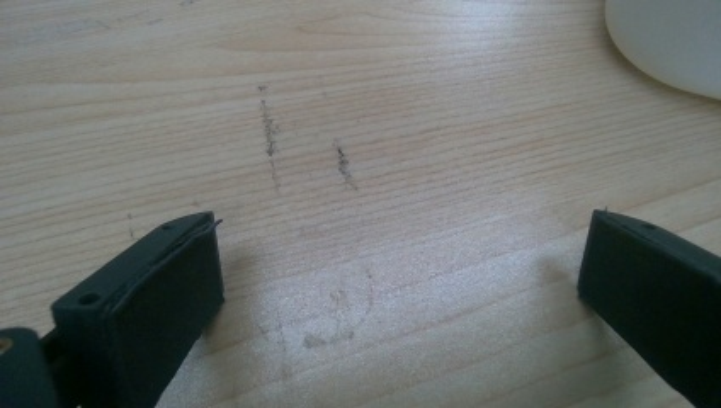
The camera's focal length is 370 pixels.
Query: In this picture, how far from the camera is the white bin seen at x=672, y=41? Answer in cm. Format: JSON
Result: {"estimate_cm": 13.1}
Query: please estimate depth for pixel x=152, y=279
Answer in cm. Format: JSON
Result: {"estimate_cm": 6.2}
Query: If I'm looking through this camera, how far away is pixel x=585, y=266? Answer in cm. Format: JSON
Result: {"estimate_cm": 9.1}
